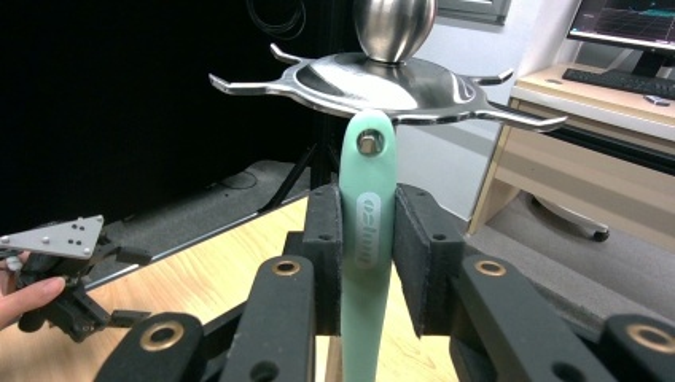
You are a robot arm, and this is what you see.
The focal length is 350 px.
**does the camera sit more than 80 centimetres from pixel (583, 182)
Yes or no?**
yes

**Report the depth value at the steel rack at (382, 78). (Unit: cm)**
12.9 centimetres

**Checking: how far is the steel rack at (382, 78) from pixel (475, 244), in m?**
1.625 metres

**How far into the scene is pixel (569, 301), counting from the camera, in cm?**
133.8 centimetres

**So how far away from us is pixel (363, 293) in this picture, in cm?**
12.0 centimetres

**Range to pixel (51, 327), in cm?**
46.4 centimetres

